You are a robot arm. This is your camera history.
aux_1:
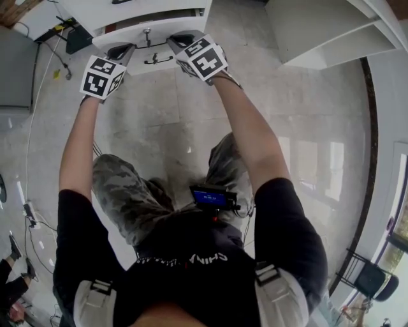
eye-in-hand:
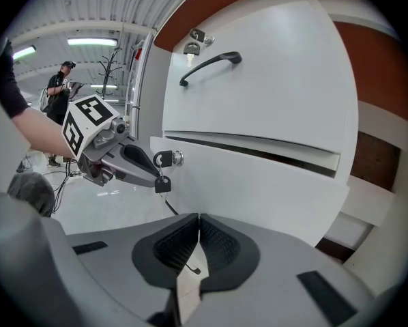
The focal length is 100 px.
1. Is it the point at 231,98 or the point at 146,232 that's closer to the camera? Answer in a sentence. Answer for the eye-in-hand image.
It looks like the point at 146,232 is nearer.
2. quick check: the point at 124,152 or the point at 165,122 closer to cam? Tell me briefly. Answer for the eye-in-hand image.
Looks like the point at 124,152.
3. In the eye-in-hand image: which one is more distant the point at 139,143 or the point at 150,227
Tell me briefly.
Probably the point at 139,143.
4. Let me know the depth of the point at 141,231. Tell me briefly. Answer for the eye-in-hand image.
Close to 60 mm.
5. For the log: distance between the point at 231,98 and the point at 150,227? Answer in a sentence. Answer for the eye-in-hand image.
I'd say 153 mm.
